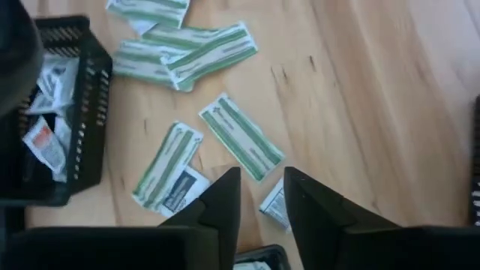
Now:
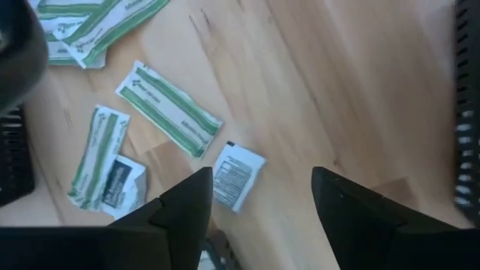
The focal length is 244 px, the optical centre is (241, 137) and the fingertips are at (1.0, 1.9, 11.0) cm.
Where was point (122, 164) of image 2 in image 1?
[188, 174]
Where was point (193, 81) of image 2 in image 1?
[265, 118]
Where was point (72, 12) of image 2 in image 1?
[175, 44]
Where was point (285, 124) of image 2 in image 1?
[336, 167]
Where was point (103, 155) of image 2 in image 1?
[175, 164]
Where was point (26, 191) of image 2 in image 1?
[91, 184]
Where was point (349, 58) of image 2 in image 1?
[393, 126]
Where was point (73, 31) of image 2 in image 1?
[176, 60]
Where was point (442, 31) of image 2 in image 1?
[464, 121]
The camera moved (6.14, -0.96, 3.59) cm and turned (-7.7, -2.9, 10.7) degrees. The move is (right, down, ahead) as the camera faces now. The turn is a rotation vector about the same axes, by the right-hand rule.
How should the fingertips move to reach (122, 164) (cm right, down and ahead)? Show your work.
Same point in image 1: (188, 174)
Lens distortion: small
Corrected for the turn = (188, 174) rotated by (7.7, 2.9, -10.7) degrees = (206, 149)
Shift in x = 206 − 122 = 84 px
Pixels from centre = 206 − 241 = -35 px
Depth = (focal length × move right − pixels from centre × move ahead) / shift = (244 × 6.14 − (-35) × 3.59) / 84 = (1498.16 − (-125.65)) / 84 = 1623.81 / 84 = 19.3 cm
Right of the camera = (x − centre x) × depth / focal length = (122 − 241) × 19.3 / 244 = -9.4 cm
Down from the camera = (y − centre y) × depth / focal length = (164 − 137) × 19.3 / 244 = 2.1 cm
Offset = (right, down, depth) − fingertips = (-9.4, 2.1, 19.3) − (1.0, 1.9, 11.0) = (-10.4, 0.2, 8.3) cm
Would the fingertips close on that exact spot? no
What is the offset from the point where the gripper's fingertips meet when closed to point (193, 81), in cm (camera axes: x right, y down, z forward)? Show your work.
Same point in image 1: (265, 118)
Lens distortion: small
Corrected for the turn = (265, 118) rotated by (7.7, 2.9, -10.7) degrees = (271, 79)
Shift in x = 271 − 193 = 78 px
Pixels from centre = 271 − 241 = 30 px
Depth = (focal length × move right − pixels from centre × move ahead) / shift = (244 × 6.14 − 30 × 3.59) / 78 = (1498.16 − 107.7) / 78 = 1390.46 / 78 = 17.8 cm
Right of the camera = (x − centre x) × depth / focal length = (193 − 241) × 17.8 / 244 = -3.5 cm
Down from the camera = (y − centre y) × depth / focal length = (81 − 137) × 17.8 / 244 = -4.1 cm
Offset = (right, down, depth) − fingertips = (-3.5, -4.1, 17.8) − (1.0, 1.9, 11.0) = (-4.5, -6.0, 6.8) cm
Would the fingertips close on that exact spot? no
